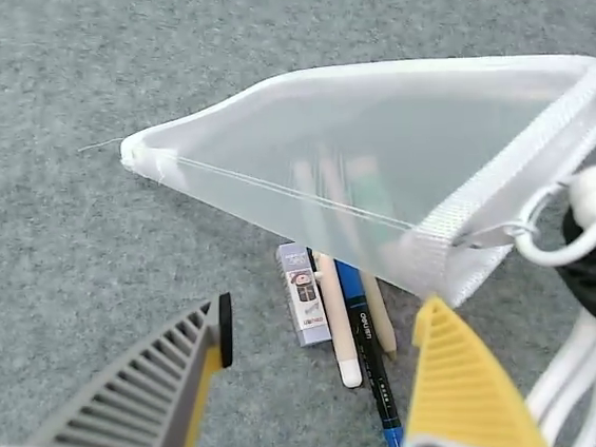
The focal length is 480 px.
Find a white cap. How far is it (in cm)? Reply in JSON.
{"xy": [350, 369], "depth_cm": 26.7}
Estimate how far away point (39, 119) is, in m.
0.29
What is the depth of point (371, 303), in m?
0.28
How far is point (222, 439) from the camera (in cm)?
25.2
